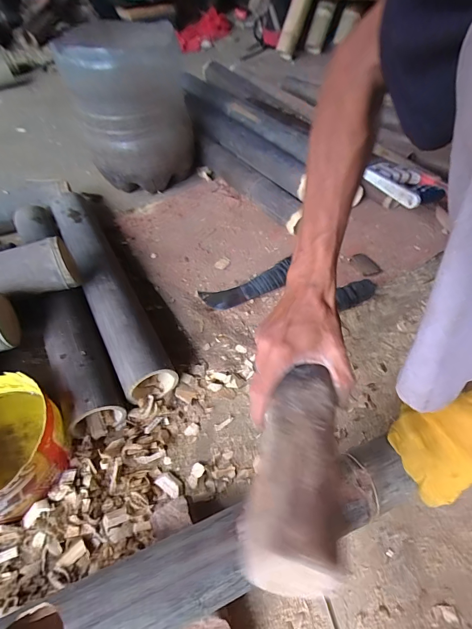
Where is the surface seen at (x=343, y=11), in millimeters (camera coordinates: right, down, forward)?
(361, -1014, 1144)

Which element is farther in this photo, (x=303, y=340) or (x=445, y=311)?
(x=303, y=340)

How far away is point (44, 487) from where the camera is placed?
0.39 m

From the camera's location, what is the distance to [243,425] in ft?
1.53

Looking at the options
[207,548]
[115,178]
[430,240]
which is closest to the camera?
[207,548]

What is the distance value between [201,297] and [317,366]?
1.067 ft

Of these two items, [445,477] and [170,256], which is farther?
[170,256]

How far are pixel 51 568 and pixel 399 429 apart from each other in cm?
40.7

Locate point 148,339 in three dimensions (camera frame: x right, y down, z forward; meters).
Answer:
(-0.122, 0.035, 0.477)

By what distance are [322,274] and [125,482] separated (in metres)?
0.34

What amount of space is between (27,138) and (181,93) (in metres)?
0.59

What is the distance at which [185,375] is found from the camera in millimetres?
507

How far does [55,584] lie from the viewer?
0.36 metres

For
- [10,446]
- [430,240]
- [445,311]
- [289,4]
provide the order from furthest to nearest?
[289,4], [430,240], [10,446], [445,311]

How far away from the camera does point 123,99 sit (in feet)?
2.25

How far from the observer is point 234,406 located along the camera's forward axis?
1.587ft

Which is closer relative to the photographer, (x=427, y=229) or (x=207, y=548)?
(x=207, y=548)

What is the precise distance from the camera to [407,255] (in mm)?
644

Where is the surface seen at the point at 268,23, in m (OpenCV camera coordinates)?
(0.117, -1.042, 1.223)

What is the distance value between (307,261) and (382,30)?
0.18 metres

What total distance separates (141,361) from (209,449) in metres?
0.15

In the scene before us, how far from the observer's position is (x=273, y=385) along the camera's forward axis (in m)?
0.31

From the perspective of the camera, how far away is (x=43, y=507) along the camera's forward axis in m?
0.39
